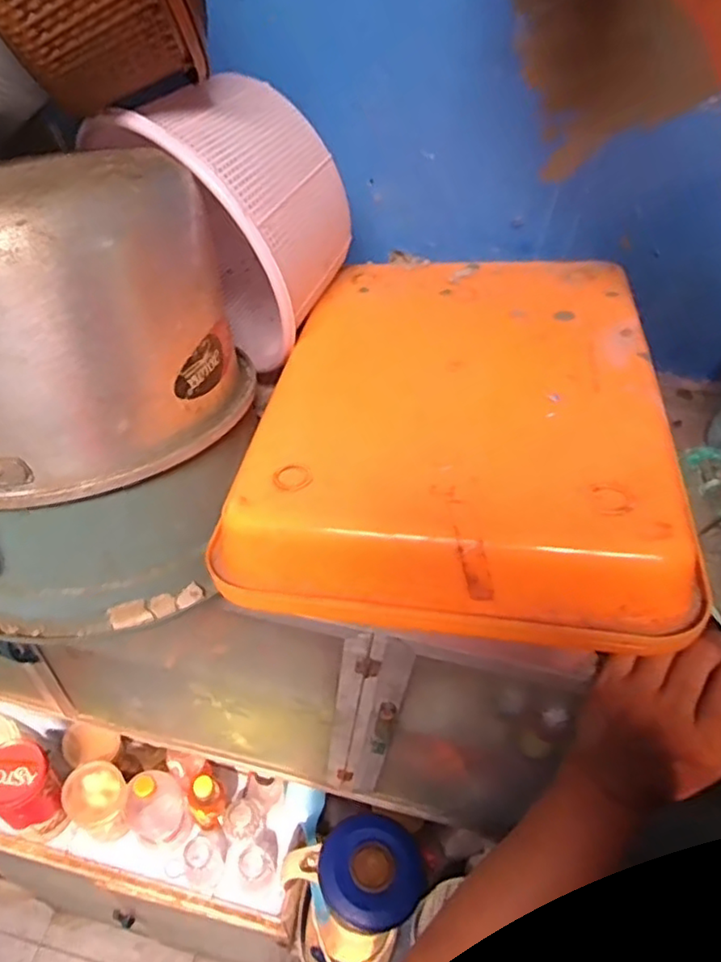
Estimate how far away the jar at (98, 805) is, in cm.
102.8
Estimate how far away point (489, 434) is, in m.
0.377
